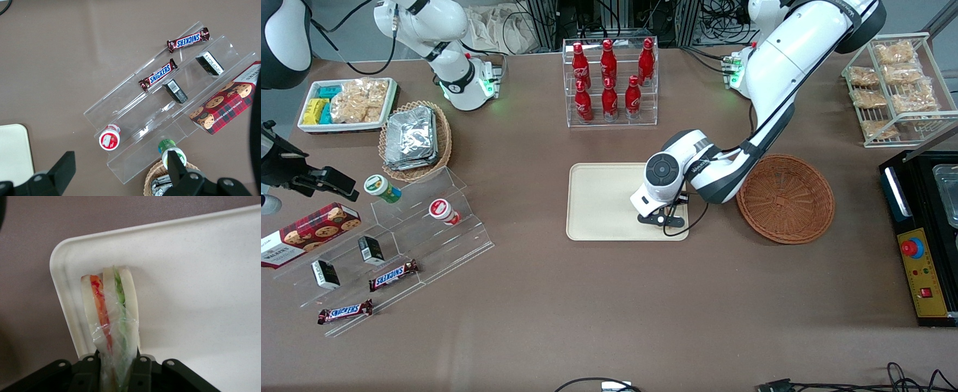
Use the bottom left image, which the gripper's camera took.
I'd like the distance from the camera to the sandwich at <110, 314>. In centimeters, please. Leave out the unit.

13.3

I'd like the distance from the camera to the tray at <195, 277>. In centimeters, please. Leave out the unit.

17.4

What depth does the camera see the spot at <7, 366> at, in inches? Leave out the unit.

10.0

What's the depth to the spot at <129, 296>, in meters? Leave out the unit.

0.143

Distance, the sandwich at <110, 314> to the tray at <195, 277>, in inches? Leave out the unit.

4.1

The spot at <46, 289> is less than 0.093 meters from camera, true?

Nope

